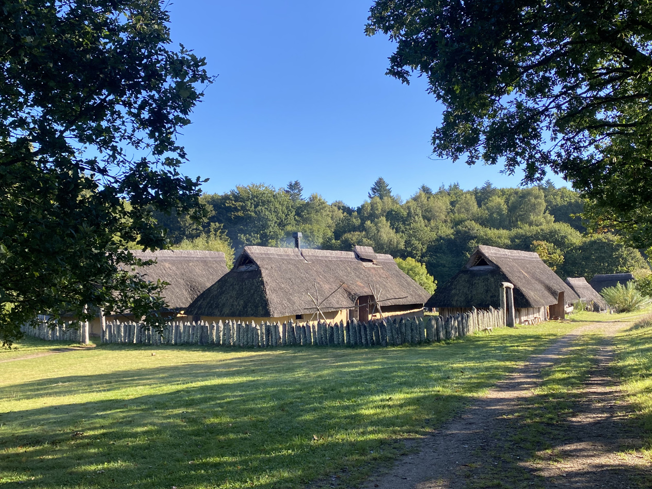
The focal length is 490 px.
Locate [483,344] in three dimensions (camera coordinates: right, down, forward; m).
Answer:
(6.03, 3.81, 18.40)

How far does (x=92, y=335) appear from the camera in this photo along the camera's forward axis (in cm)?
2742

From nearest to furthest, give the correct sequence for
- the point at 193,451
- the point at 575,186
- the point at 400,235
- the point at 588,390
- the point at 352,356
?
the point at 193,451, the point at 575,186, the point at 588,390, the point at 352,356, the point at 400,235

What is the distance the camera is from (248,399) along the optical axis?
9.24m

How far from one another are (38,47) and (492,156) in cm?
603

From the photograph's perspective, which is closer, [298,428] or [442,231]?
[298,428]

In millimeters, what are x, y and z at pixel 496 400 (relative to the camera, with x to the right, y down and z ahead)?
(3173, 2900, 8915)

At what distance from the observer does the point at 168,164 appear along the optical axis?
235 inches

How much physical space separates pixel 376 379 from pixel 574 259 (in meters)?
51.5

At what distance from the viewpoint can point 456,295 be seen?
28.2 m

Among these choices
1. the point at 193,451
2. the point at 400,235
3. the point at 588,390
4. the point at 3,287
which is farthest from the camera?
the point at 400,235

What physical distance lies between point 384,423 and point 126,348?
18.7 m

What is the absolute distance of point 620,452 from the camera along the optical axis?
5.85 m

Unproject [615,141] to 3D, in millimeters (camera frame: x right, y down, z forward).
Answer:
(5125, -1819, 8415)

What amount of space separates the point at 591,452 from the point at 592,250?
54.9 meters

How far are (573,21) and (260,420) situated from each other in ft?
22.8

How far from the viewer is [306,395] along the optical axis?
952 cm

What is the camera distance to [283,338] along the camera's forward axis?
21.7m

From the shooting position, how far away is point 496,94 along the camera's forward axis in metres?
7.23

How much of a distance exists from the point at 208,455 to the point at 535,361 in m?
10.2

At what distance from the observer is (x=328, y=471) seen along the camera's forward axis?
5.63 m

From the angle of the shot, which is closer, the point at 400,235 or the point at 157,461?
the point at 157,461

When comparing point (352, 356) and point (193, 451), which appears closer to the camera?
point (193, 451)
